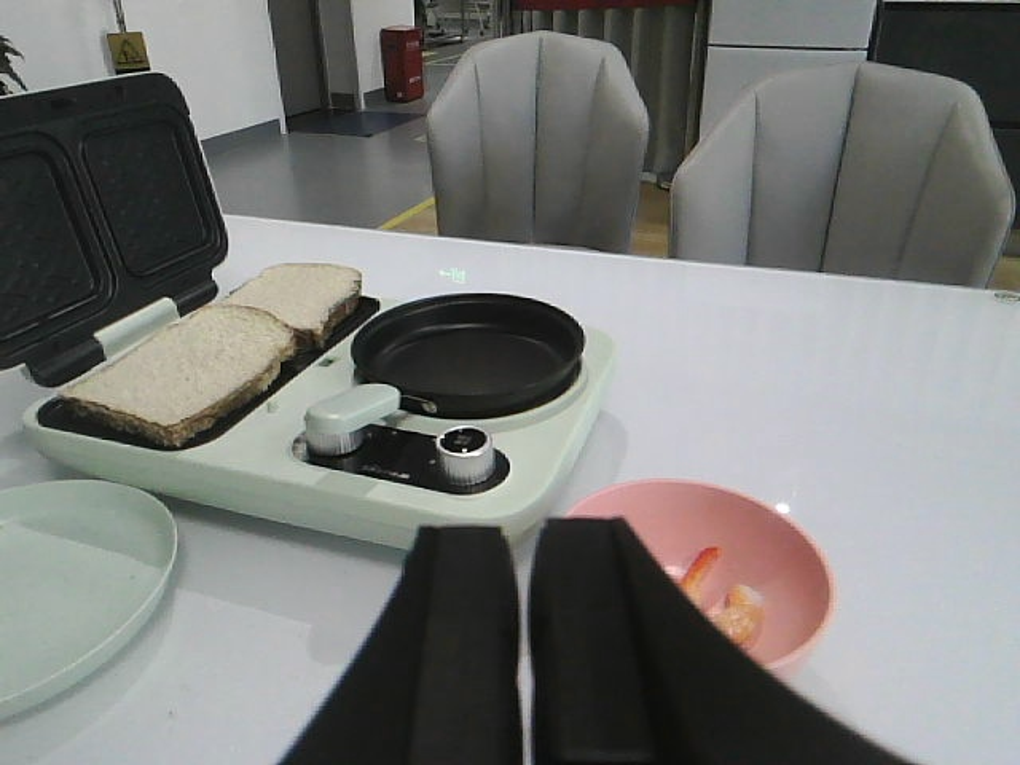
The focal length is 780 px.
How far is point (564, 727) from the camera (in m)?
0.074
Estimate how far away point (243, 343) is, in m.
0.549
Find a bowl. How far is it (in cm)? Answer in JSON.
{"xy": [681, 518], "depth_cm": 43.1}
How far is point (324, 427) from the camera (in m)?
0.422
